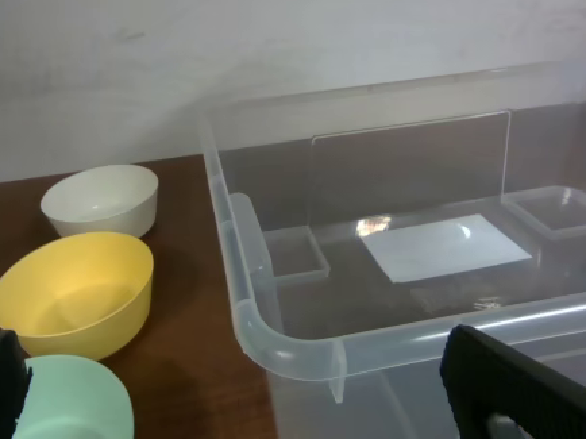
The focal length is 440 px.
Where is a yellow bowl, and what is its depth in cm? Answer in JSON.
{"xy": [70, 296], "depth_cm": 37.2}
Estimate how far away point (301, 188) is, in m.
0.412
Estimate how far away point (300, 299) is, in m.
0.354
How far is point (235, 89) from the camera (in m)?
0.607
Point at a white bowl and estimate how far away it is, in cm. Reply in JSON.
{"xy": [100, 200], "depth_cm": 49.8}
